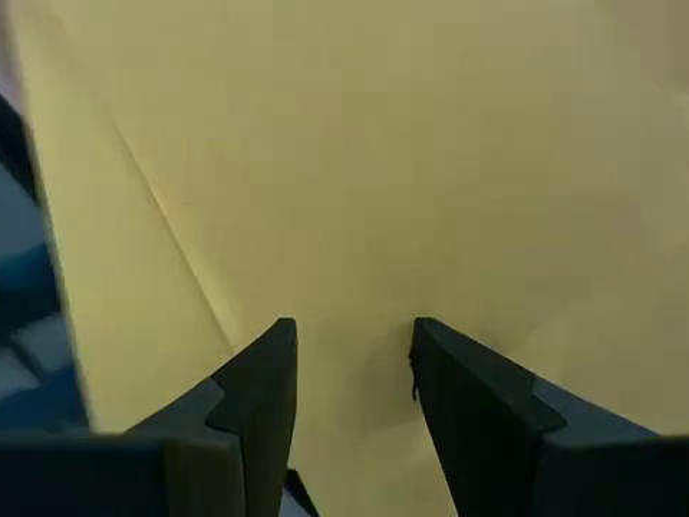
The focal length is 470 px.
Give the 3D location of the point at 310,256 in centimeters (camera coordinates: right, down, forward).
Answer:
(-0.9, -0.1, 12.6)

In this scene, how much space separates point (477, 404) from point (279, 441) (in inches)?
1.30

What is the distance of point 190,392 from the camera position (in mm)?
67

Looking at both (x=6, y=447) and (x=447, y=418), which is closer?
(x=6, y=447)

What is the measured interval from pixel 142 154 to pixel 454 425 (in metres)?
0.11

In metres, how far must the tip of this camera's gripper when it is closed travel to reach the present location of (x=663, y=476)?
0.07

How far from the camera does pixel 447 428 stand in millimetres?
88

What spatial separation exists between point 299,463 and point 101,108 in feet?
0.40

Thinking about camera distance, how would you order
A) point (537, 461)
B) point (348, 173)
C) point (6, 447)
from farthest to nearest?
1. point (348, 173)
2. point (537, 461)
3. point (6, 447)

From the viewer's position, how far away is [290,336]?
9.2cm

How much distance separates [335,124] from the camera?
0.388 ft

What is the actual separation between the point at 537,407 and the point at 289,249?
3.03 inches

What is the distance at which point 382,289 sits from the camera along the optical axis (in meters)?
0.12

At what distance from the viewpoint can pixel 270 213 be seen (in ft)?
0.41

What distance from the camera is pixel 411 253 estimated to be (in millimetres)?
121

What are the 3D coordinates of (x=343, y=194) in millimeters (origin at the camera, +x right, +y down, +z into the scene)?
(0, -17, 121)

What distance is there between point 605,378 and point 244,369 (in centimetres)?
8.7

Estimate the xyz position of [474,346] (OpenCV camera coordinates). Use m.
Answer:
(0.024, 0.017, 0.089)

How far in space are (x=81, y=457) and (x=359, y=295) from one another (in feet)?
0.32

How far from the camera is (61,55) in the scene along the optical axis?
0.431 ft

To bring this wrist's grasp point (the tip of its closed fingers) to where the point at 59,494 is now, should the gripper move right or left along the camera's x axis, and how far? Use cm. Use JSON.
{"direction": "left", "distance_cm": 2.5}

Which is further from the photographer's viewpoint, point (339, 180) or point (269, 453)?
point (339, 180)

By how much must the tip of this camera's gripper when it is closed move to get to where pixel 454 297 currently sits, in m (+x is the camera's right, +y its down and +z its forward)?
(0.023, -0.009, 0.011)

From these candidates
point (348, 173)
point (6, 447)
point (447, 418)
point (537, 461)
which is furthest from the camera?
point (348, 173)

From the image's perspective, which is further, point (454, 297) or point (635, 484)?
point (454, 297)

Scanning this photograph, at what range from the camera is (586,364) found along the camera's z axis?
114 millimetres
